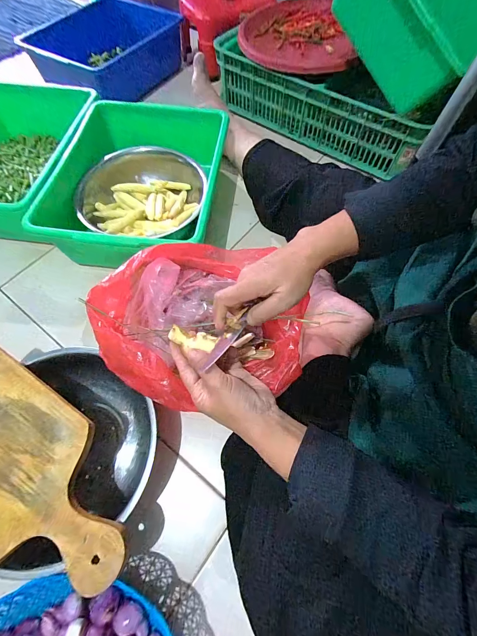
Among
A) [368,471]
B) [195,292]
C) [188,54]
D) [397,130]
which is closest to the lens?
[368,471]

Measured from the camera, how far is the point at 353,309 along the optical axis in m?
0.47

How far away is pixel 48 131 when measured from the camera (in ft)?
2.47

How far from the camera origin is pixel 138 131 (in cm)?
70.4

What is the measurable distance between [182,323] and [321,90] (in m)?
0.64

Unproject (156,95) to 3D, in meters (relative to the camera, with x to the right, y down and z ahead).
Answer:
(-0.266, -0.720, 0.912)

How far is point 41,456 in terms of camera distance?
0.34 meters

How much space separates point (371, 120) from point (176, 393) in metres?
0.69

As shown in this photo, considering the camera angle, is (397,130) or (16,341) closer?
(16,341)

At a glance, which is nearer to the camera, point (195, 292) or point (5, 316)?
point (195, 292)

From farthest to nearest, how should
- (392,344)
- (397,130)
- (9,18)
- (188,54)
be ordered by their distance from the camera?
(9,18) > (188,54) > (397,130) > (392,344)

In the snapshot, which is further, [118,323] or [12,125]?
[12,125]

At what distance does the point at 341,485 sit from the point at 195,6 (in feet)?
4.04

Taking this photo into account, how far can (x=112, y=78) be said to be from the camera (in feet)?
2.69

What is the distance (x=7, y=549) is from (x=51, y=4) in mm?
1894

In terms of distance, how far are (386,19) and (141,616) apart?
992mm

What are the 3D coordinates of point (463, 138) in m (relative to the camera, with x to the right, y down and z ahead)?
(0.321, -0.256, 0.403)

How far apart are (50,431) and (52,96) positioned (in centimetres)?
79.9

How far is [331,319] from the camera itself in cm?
46.5

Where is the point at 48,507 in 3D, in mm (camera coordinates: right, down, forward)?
(-216, 216, 320)

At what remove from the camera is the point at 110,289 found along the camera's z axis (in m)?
0.36

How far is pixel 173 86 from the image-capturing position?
3.018 ft

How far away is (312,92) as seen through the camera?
651 millimetres
